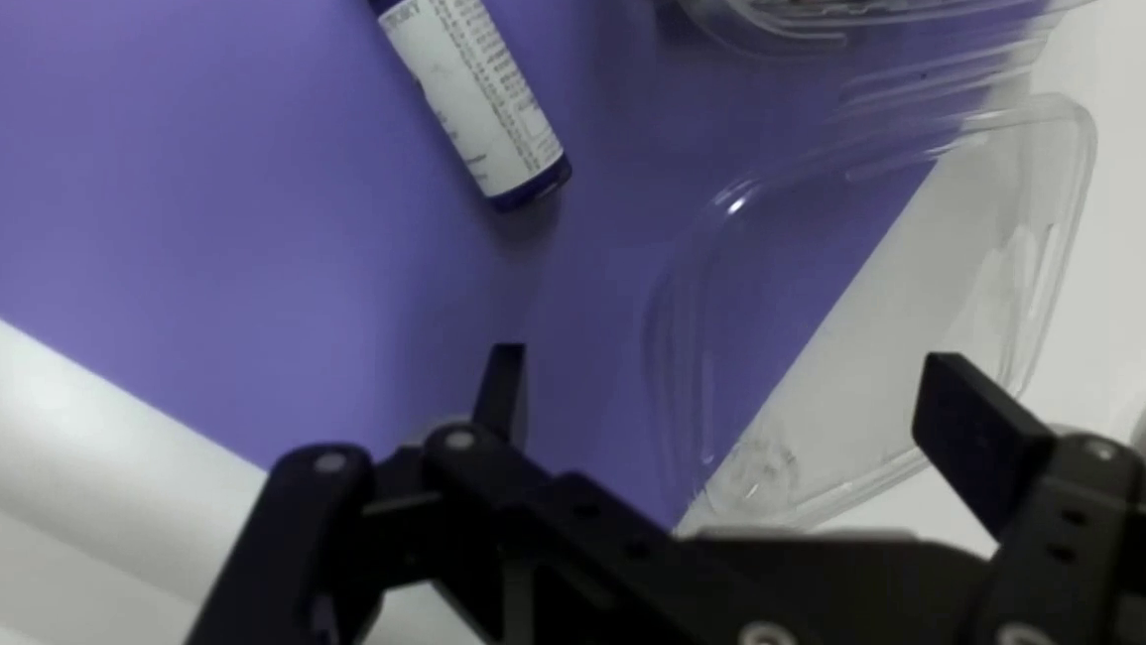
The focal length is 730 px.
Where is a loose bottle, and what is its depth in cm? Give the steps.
Location: (470, 79)
Edge pixels: (411, 76), (497, 29)
Span in pixels = √((497 - 411)² + (76 - 29)²) = 98 px
Physical span ≈ 2.3 cm
Distance from the camera = focal length · physical span / span in pixels = 730 · 2.3 / 98 = 17.1 cm
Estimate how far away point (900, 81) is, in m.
0.258
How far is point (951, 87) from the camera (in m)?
0.270
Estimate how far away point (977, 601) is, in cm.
7.5
